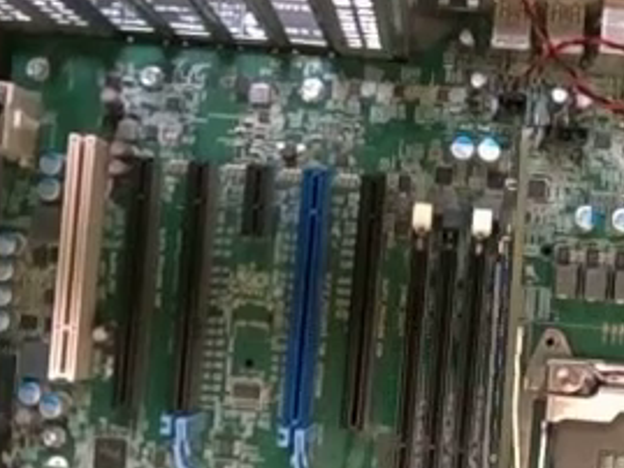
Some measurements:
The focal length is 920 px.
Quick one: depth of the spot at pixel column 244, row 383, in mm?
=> Maybe 327 mm.
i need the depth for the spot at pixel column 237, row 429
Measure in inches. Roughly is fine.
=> Roughly 13 in from the viewpoint.
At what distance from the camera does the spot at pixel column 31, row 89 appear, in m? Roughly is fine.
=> Maybe 0.35 m.
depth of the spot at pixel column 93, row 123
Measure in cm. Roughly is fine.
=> Looks like 34 cm.
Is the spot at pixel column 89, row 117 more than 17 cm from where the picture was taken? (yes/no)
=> Yes
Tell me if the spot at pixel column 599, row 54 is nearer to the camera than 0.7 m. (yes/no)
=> Yes
